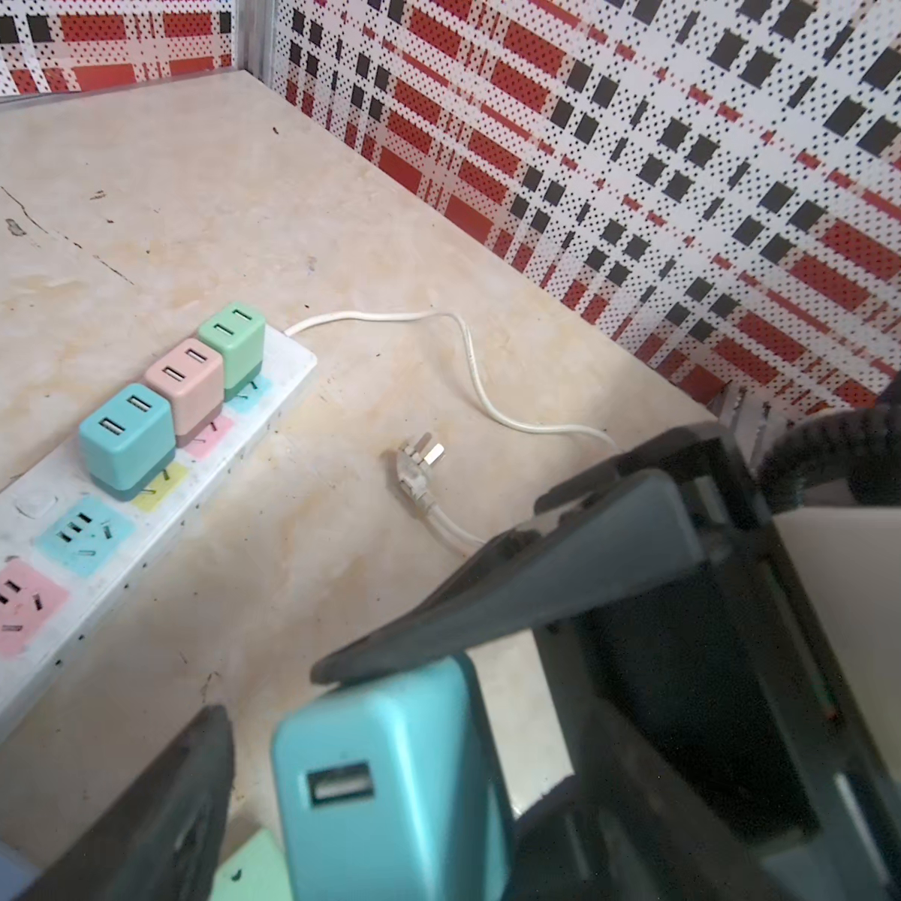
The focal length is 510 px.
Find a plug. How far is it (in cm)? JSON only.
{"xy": [392, 787], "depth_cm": 7.6}
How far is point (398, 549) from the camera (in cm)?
34.4
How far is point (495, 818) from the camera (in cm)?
9.7
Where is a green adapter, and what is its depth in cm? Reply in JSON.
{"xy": [231, 334], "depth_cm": 30.6}
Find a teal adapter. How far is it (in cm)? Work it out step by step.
Location: (127, 435)
Edge pixels: (90, 474), (170, 404)
Apparent span = √((170 − 90)² + (474 − 404)²) = 106 px
Real span ≈ 5.2 cm
Depth = focal length × real span / apparent span = 510 × 5.2 / 106 = 25.0 cm
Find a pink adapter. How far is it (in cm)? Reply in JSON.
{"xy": [182, 383], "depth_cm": 27.6}
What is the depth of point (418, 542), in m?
0.352
